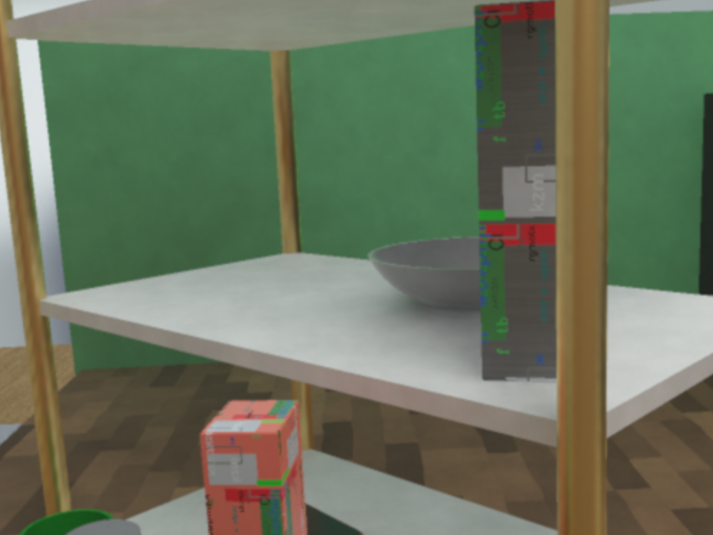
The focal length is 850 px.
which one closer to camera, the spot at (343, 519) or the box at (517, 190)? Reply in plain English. The nearer to the camera, of the spot at (343, 519) and the box at (517, 190), is the box at (517, 190).
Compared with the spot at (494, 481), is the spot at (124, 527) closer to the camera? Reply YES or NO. YES
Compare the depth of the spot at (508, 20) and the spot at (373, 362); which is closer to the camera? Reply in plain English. Depth-wise, of the spot at (508, 20) and the spot at (373, 362), the nearer is the spot at (508, 20).
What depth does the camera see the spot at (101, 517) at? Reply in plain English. Relative to the camera, the spot at (101, 517) sits at a depth of 0.648 m.
